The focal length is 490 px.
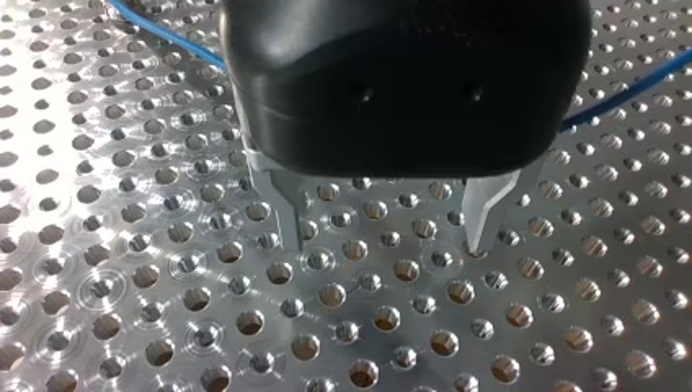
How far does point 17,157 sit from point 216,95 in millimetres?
83

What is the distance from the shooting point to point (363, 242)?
182 mm

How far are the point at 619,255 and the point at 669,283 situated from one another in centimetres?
1.9

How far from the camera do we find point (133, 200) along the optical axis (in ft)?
0.615

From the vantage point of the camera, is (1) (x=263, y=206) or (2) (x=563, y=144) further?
(2) (x=563, y=144)

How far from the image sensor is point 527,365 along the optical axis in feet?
0.520

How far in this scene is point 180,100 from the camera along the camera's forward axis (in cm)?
22.1

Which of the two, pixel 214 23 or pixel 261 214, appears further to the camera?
pixel 214 23

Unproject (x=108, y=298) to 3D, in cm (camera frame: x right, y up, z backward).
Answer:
(-8.0, -2.9, -16.4)

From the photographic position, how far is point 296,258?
0.177 metres

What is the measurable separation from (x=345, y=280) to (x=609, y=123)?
0.145 metres

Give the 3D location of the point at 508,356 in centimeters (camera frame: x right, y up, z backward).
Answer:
(5.0, -4.7, -16.0)

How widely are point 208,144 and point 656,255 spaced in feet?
0.590

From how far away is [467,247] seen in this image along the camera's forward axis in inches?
7.28

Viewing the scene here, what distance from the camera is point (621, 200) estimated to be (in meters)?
0.204

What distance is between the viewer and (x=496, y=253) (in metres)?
0.182

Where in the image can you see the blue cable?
(165, 36)

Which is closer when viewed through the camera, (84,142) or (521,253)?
(521,253)
